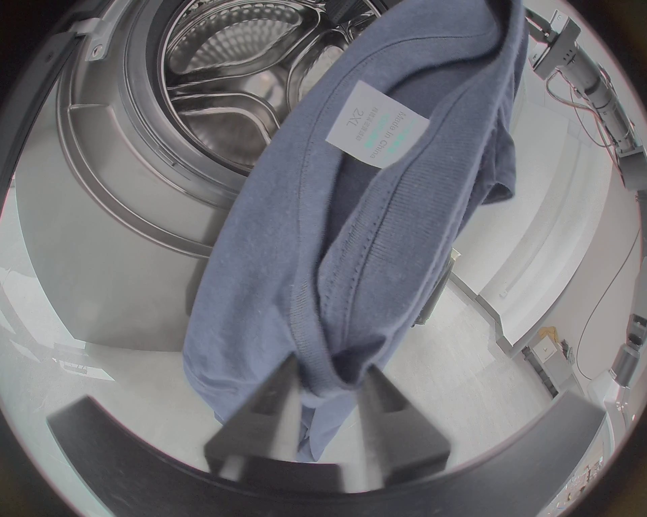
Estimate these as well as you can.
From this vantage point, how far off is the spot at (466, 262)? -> approx. 174.1 centimetres
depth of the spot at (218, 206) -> approx. 14.1 centimetres
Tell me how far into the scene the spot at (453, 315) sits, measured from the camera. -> approx. 102.7 centimetres
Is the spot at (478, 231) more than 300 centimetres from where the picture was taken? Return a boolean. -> false
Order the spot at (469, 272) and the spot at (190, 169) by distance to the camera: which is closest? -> the spot at (190, 169)
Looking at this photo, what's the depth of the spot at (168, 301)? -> approx. 16.4 centimetres
